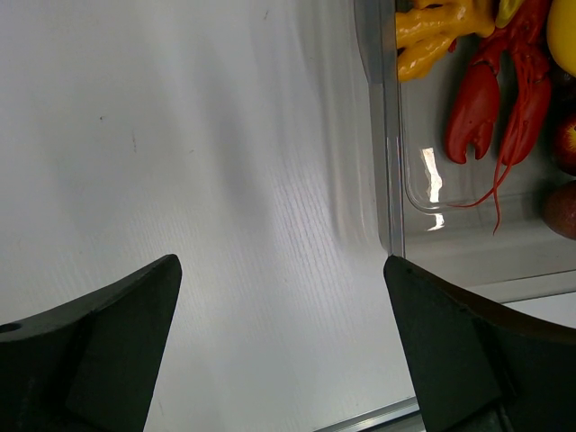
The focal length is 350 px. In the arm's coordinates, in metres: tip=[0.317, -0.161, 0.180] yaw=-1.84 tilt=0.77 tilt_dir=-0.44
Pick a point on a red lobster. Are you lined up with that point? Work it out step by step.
Red lobster: pixel (493, 90)
Spot straight below the gripper: (254, 219)
Offset right in the picture ~ 0.201 m
Offset up in the picture ~ 0.117 m
Picture right, in the arm's axes = (cos(yaw), sin(yaw)) = (cos(-1.84), sin(-1.84)) = (-0.266, -0.964)
Picture up, in the arm's axes = (-sin(yaw), cos(yaw)) = (0.964, -0.266)
Move = offset right * picture right + offset up * picture up = 0.201 * (-0.266, -0.964) + 0.117 * (0.964, -0.266) = (0.059, -0.225) m
Goal = tip + move = (0.317, -0.161) + (0.059, -0.225) = (0.376, -0.386) m
Distance to move = sqrt(0.059**2 + (-0.225)**2) = 0.233 m
Lined up (within 0.02 m)? 0.233 >= 0.02, so no
